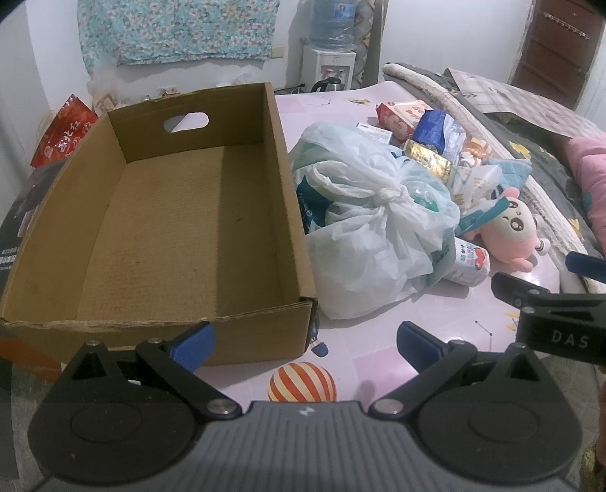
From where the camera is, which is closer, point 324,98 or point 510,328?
point 510,328

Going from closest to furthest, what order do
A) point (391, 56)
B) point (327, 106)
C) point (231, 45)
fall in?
point (327, 106)
point (231, 45)
point (391, 56)

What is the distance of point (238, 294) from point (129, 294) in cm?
13.5

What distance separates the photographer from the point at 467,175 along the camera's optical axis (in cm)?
33.5

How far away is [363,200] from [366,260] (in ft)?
0.194

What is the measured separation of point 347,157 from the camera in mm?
262

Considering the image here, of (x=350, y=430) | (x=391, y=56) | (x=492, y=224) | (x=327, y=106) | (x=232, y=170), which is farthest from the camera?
(x=391, y=56)

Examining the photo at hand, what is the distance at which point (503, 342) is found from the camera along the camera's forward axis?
271 mm

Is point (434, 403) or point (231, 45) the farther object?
point (231, 45)

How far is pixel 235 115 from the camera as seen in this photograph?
16.18 inches

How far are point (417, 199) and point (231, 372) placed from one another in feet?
0.831

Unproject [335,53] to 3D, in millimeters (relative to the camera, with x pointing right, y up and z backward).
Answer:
(173, 1245, -1350)

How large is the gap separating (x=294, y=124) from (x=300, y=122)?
0.018m

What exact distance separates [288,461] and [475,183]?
389mm

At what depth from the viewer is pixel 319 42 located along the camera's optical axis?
4.393 feet

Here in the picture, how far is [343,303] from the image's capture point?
259 mm

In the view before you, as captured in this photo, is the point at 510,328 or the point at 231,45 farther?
the point at 231,45

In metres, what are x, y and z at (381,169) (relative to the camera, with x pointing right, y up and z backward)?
(0.075, 0.092, -0.266)

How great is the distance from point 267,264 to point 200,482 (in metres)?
0.281

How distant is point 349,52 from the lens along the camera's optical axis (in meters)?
1.375

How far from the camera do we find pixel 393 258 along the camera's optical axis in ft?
0.842

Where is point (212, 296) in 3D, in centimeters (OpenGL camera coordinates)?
(-9.9, -3.6, -28.9)

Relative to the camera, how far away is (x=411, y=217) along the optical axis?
0.821 feet
